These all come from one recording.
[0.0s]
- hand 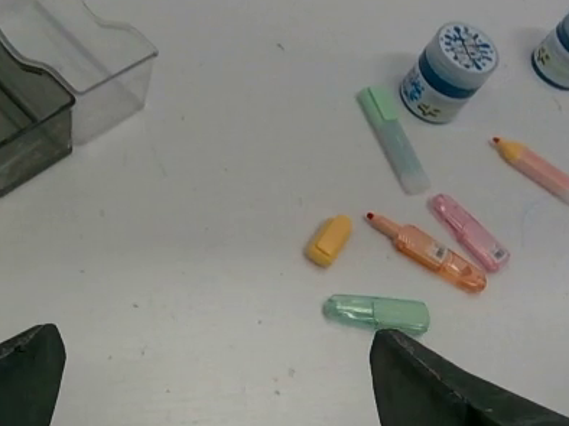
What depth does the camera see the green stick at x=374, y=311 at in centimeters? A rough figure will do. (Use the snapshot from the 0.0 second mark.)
45 centimetres.
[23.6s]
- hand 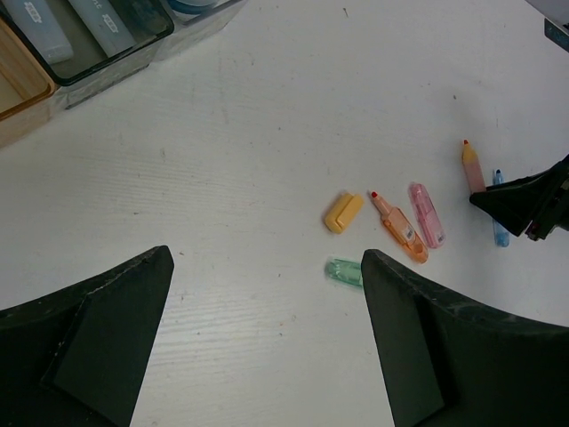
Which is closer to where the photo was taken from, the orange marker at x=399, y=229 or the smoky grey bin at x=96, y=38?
The smoky grey bin.
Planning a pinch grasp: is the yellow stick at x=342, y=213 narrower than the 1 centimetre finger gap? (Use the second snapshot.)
No.
